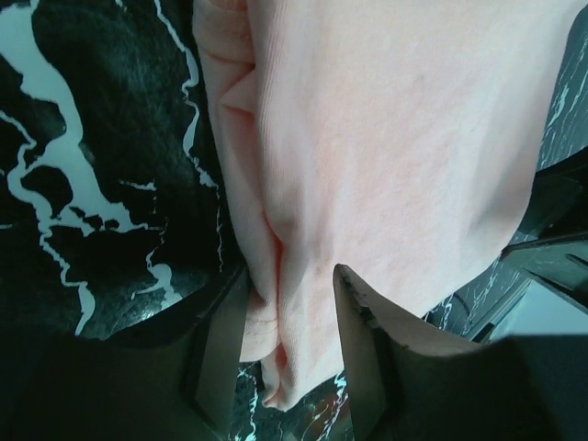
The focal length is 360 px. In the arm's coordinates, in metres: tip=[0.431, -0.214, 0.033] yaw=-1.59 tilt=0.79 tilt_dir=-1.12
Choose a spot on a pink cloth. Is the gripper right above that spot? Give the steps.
Pink cloth: pixel (378, 123)
Spot straight below the gripper: (290, 270)
Offset right in the picture ≈ 0.055 m
Offset up in the picture ≈ 0.051 m
Picture right, in the arm's axes = (cos(yaw), sin(yaw)) = (cos(-1.59), sin(-1.59)) = (-0.019, -1.000)
Picture up, in the arm's axes = (-sin(yaw), cos(yaw)) = (1.000, -0.019)
Move = offset right × picture right + offset up × picture up = 0.055 × (-0.019, -1.000) + 0.051 × (1.000, -0.019) = (0.050, -0.056) m
New position = tip + move = (0.431, -0.214) + (0.050, -0.056) = (0.481, -0.270) m
Distance to move = √(0.050² + (-0.056)²) = 0.075 m
Lined up (within 0.02 m)? 0.075 ≥ 0.02, so no
